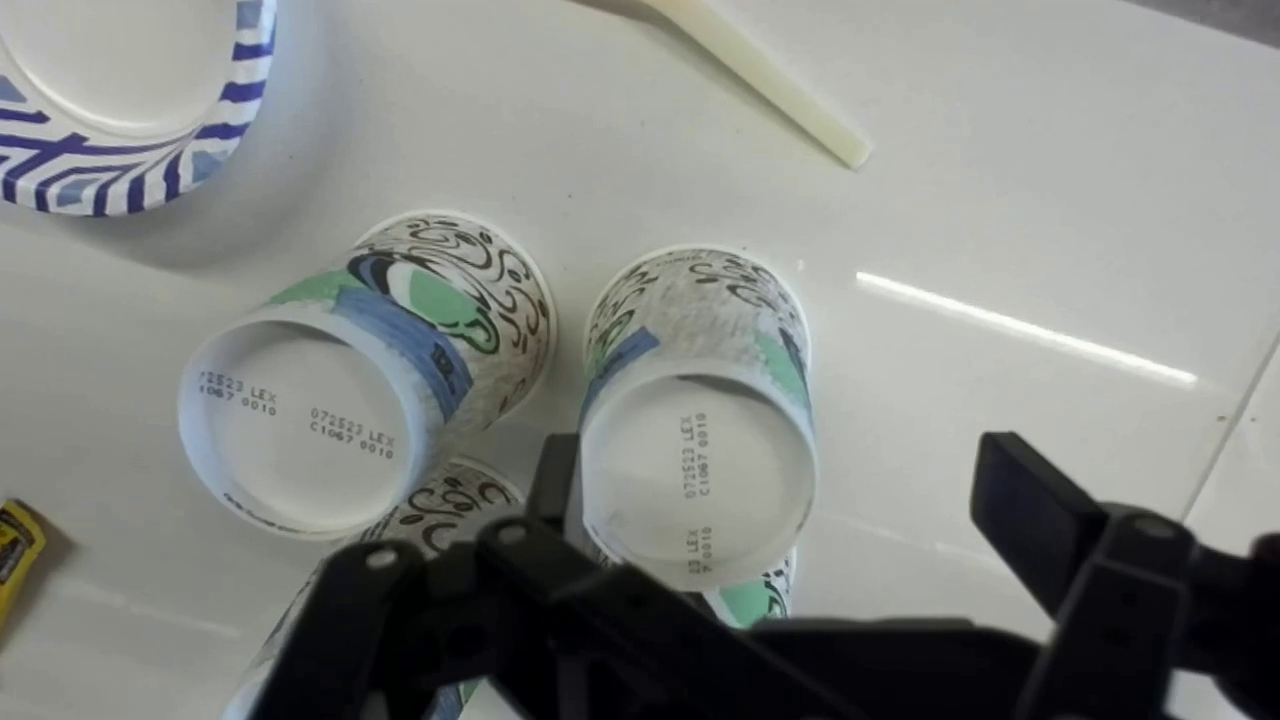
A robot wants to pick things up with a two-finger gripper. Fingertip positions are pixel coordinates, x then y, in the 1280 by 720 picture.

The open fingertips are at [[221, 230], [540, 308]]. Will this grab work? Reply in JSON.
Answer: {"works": false, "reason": "slips"}

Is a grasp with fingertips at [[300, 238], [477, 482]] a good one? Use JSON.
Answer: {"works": true}

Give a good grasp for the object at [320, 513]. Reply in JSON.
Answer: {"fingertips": [[270, 254], [467, 491]]}

